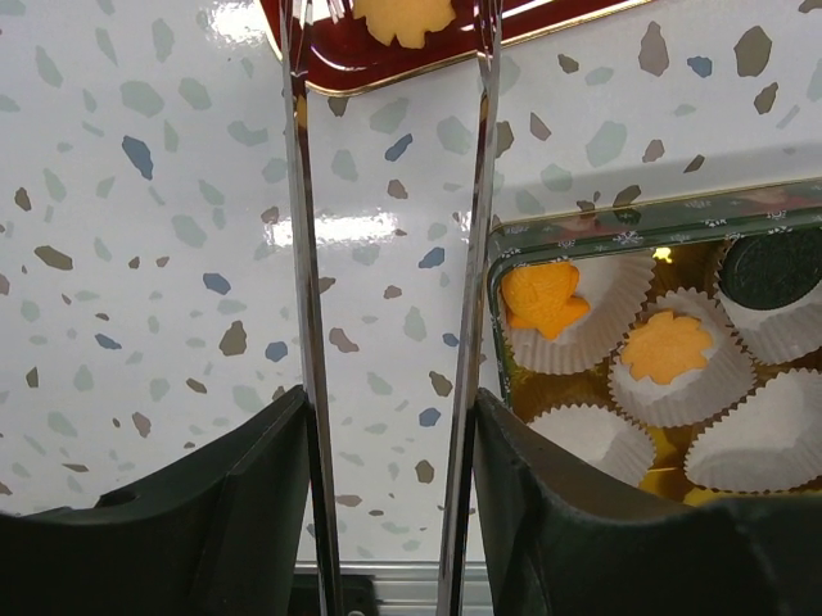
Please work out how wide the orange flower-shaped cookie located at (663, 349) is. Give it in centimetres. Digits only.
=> 4.0
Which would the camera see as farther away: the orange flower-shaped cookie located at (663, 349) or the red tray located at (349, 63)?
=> orange flower-shaped cookie
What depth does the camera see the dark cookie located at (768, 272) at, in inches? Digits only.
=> 9.1
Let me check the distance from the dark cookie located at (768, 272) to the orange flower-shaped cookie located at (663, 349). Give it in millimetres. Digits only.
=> 58
